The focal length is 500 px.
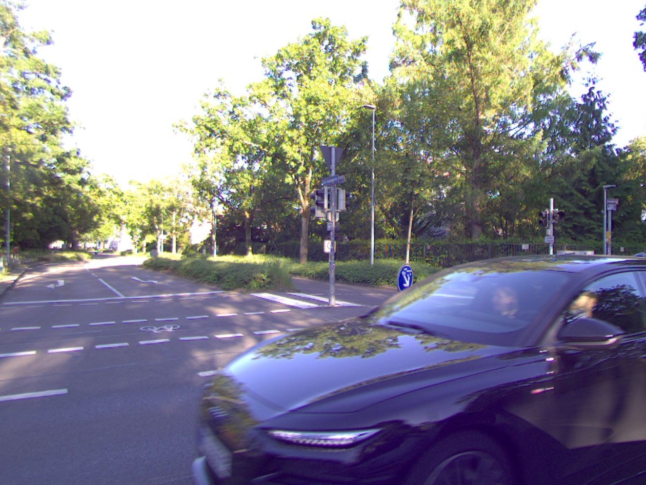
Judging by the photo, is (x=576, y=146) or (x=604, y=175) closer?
(x=576, y=146)

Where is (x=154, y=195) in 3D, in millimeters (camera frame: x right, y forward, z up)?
(-21858, 67169, 5850)

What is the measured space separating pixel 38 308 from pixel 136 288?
5112 millimetres

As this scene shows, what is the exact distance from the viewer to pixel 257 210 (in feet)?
159

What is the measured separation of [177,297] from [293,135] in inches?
539

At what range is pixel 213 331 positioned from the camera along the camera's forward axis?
9.75m

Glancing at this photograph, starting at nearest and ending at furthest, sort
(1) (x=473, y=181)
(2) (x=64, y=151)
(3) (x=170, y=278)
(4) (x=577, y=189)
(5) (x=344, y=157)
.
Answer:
1. (3) (x=170, y=278)
2. (1) (x=473, y=181)
3. (4) (x=577, y=189)
4. (5) (x=344, y=157)
5. (2) (x=64, y=151)

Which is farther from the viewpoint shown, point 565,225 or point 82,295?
point 565,225

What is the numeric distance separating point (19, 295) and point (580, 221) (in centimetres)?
2653

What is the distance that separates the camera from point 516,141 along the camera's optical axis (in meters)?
25.0

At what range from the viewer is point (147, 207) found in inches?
3175

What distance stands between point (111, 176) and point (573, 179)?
61.2 meters

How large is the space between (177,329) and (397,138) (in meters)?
14.4

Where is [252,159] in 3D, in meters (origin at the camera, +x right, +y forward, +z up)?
(-5.86, 42.82, 6.71)

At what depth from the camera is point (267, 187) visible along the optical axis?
40295 millimetres

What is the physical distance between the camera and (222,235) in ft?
197

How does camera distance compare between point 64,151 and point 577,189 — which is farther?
point 64,151

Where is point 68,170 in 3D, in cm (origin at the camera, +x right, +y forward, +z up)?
(-2427, 4980, 661)

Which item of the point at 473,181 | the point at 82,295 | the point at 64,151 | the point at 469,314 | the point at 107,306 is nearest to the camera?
the point at 469,314

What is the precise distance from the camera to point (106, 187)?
71.6 metres

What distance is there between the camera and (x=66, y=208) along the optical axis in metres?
65.7

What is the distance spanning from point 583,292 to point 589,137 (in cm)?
2915

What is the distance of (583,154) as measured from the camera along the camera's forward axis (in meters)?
24.5
